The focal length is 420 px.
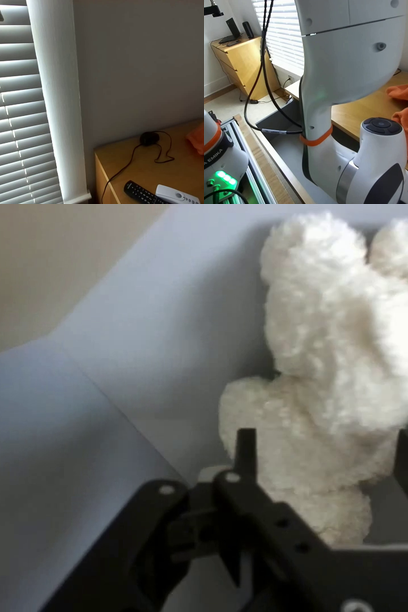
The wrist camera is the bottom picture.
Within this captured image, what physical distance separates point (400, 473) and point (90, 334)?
19.5 centimetres

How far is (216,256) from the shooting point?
8.80 inches

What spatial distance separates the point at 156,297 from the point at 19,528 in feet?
0.45

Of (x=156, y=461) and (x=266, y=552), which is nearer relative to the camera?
(x=266, y=552)

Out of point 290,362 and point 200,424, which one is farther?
point 200,424

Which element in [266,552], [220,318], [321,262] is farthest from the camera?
[220,318]

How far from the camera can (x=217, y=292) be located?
23.2cm

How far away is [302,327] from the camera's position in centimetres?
16.8

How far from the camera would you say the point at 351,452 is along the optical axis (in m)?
0.17

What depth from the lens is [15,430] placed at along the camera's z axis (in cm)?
22.4

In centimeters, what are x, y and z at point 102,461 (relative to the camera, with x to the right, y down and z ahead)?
(-6.0, 3.2, 25.5)

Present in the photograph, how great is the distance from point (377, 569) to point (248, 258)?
6.89 inches

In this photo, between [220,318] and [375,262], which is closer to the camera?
[375,262]

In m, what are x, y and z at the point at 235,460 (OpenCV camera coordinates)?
(0.011, 0.017, 0.134)

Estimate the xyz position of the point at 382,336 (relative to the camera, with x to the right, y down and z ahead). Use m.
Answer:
(0.066, -0.026, 0.148)

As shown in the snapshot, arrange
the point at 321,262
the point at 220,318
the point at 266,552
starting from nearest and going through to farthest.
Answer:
the point at 266,552 < the point at 321,262 < the point at 220,318

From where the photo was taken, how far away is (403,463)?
5.97 inches

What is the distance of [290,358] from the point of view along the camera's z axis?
0.18m

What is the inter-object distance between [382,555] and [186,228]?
7.51 inches

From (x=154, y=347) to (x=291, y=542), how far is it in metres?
0.19

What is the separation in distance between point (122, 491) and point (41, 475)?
4.9 centimetres

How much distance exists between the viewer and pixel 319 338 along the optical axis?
0.542 feet

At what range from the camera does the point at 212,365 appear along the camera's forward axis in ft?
0.83
